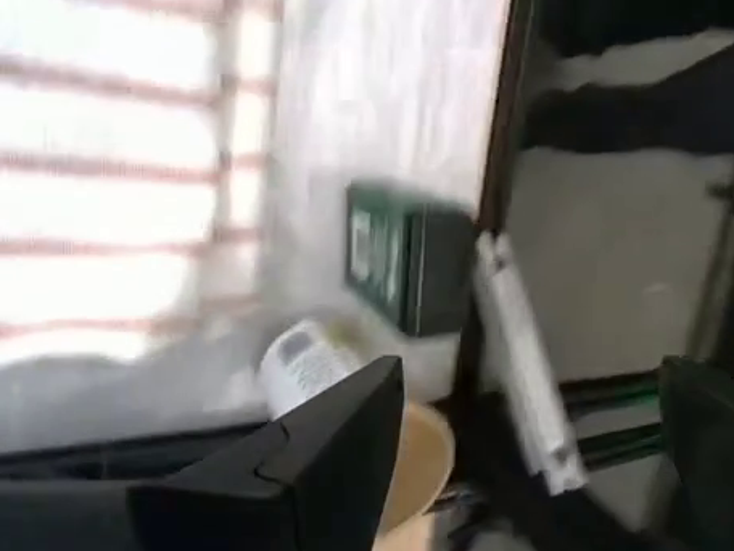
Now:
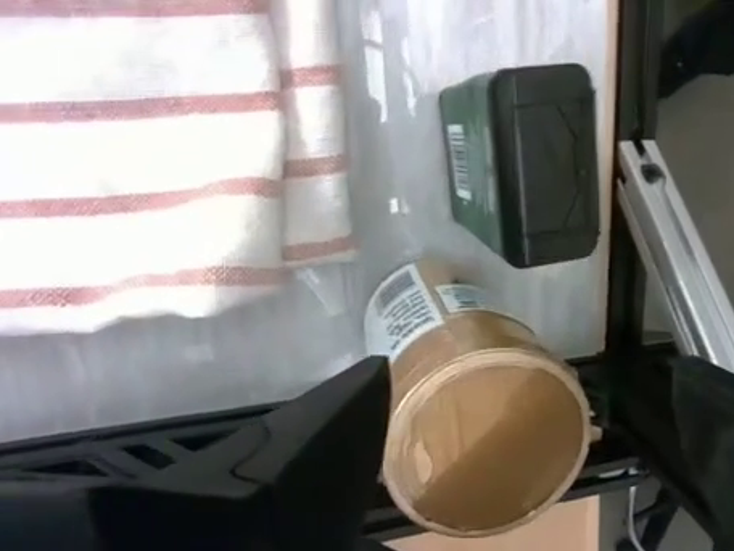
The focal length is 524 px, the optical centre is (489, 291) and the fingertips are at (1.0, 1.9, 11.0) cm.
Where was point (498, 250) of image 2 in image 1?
[393, 321]
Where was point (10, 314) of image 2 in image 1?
out of view
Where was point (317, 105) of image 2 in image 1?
[248, 185]
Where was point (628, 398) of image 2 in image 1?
[468, 435]
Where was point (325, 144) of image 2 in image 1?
[249, 217]
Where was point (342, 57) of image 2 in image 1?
[272, 149]
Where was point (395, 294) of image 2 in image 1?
[297, 349]
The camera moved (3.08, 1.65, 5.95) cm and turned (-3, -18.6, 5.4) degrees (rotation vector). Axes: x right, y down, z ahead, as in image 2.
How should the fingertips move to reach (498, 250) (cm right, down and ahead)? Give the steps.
In image 1: (393, 321)
Lens distortion: small
Corrected for the turn = (393, 321) rotated by (3, 18.6, -5.4) degrees = (566, 294)
Shift in x = 566 - 498 = 68 px
Pixels from centre = 566 - 489 = 77 px
Depth = (focal length * move right - pixels from centre * move ahead) / shift = (524 * 3.08 - 77 * 5.95) / 68 = (1613.92 - 458.15) / 68 = 1155.77 / 68 = 17.0 cm
Right of the camera = (x - centre x) * depth / focal length = (498 - 489) * 17.0 / 524 = 0.3 cm
Down from the camera = (y - centre y) * depth / focal length = (250 - 291) * 17.0 / 524 = -1.3 cm
From the fingertips = (right, down, depth) - fingertips = (0.3, -1.3, 17.0) - (1.0, 1.9, 11.0) = (-0.7, -3.2, 6.0) cm
If I closed now, would that point be between the fingertips? no
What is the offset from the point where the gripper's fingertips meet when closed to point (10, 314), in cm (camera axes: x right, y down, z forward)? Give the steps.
In image 1: out of view, so can't triangulate
Estimated depth ~ 17.4 cm
Right of the camera ~ -16.2 cm
Down from the camera ~ 0.8 cm
From the fingertips = (right, down, depth) - fingertips = (-16.2, 0.8, 17.4) - (1.0, 1.9, 11.0) = (-17.2, -1.1, 6.4) cm
If I closed now, would that point be between the fingertips? no
